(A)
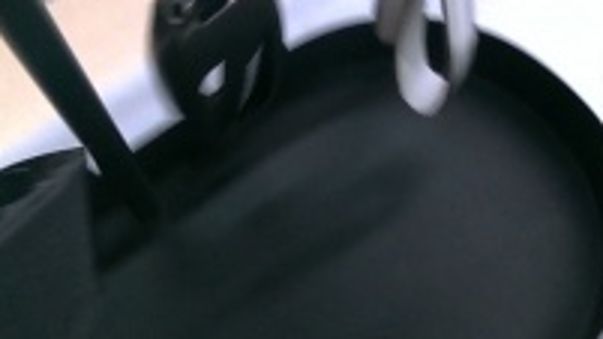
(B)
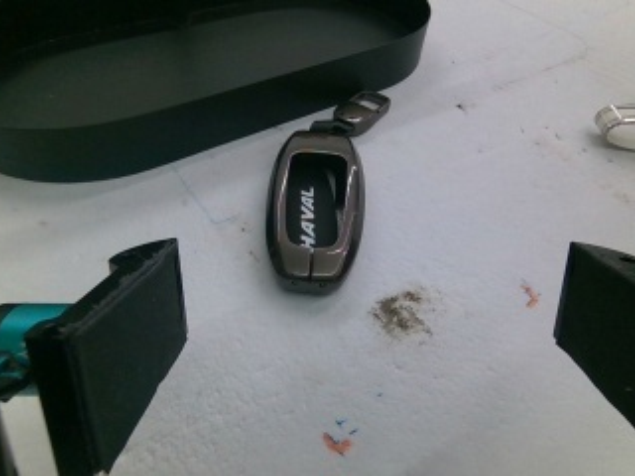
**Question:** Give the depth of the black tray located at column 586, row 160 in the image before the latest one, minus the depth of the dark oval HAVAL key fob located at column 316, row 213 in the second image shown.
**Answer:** 6.1 centimeters.

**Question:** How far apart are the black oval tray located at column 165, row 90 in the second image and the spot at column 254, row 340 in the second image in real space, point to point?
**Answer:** 17.4 centimeters.

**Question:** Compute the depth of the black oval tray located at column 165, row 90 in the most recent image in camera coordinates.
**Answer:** 25.8 centimeters.

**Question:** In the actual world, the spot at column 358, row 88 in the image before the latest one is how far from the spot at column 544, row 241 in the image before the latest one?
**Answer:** 9.7 centimeters.

